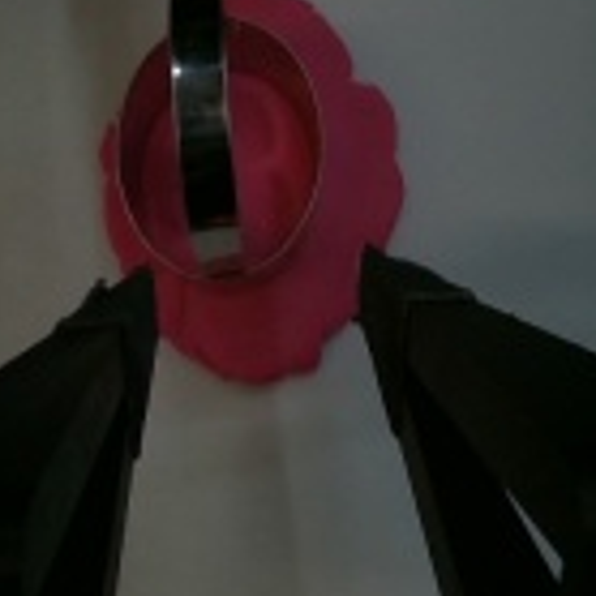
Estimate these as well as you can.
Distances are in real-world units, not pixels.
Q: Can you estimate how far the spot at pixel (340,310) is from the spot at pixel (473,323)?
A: 11.3 cm
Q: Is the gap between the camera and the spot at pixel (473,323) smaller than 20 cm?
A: Yes
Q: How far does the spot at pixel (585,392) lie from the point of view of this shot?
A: 9.0 cm
